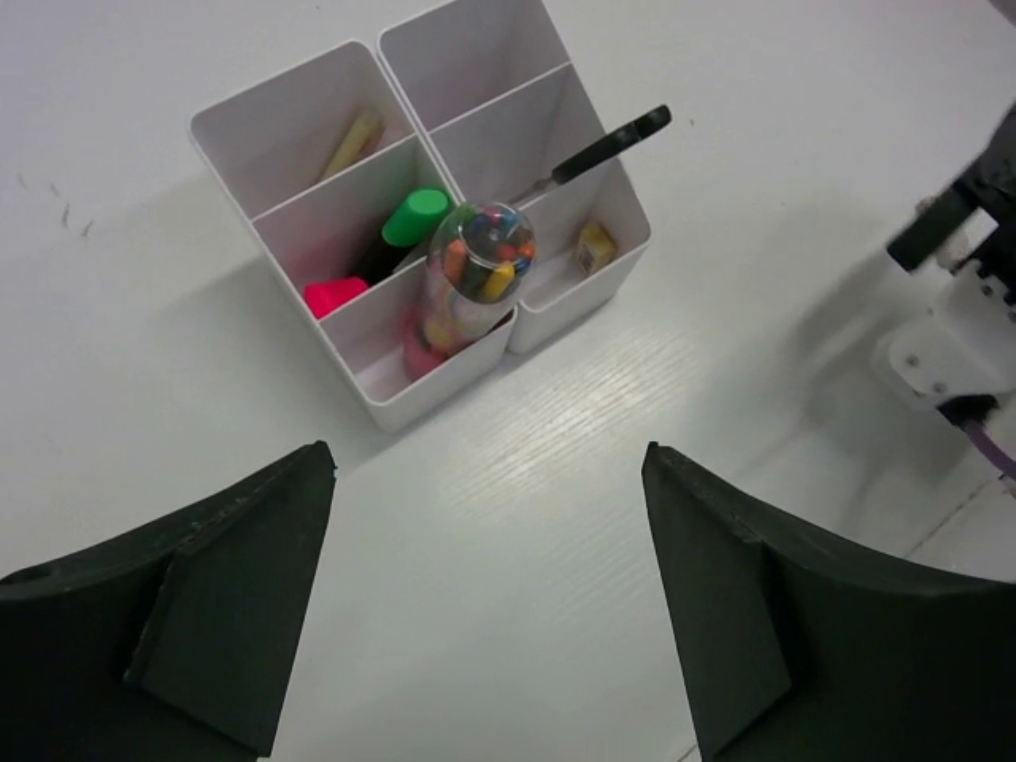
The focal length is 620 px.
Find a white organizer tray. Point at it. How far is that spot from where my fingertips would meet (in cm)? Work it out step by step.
Where the fingertips would meet: pixel (485, 459), depth ≈ 14.9 cm
White organizer tray: pixel (484, 111), depth ≈ 32.3 cm
Ahead = object depth - fingertip depth = 32.3 - 14.9 = 17.4 cm
Right of the fingertips ≈ -0.8 cm
Down from the fingertips ≈ -15.9 cm
Distance = √(ahead² + right² + down²) = √(17.4² + (-0.8)² + (-15.9)²) = 23.6 cm
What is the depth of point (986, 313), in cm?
31.5
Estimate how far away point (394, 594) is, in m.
0.349
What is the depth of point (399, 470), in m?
0.370
